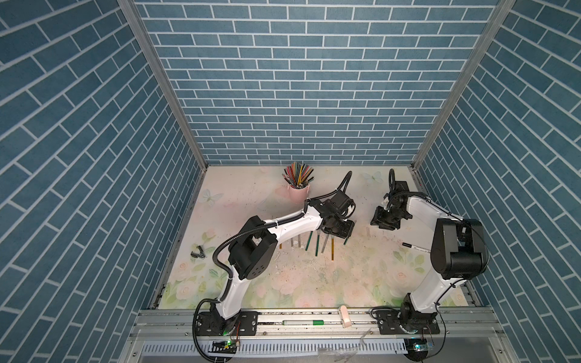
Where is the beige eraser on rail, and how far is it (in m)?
(347, 322), 0.740 m
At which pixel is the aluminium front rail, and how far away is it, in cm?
(154, 335), 74.1 cm
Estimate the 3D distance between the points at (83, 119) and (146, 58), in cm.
37.7
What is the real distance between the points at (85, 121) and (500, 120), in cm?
124.0
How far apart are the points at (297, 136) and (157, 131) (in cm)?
59.8
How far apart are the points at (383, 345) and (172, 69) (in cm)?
124.9
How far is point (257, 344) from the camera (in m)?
0.719
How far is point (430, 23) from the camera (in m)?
0.763
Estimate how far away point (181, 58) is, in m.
0.843
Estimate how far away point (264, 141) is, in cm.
115.8
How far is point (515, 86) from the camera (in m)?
0.690
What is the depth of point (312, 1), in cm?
71.4
